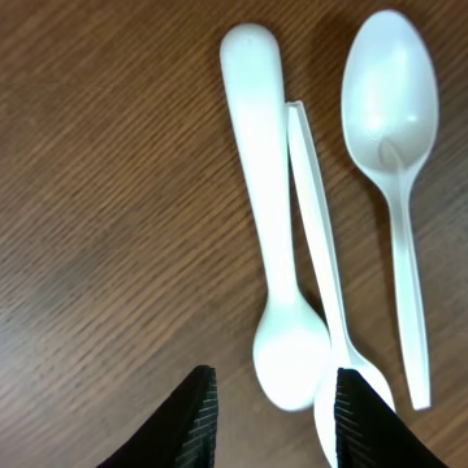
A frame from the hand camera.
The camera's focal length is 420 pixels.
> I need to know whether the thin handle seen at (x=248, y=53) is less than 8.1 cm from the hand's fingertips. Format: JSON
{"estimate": false}
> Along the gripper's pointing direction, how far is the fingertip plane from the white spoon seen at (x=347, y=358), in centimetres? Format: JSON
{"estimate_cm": 7.2}
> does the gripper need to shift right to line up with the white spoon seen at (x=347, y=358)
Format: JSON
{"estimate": true}
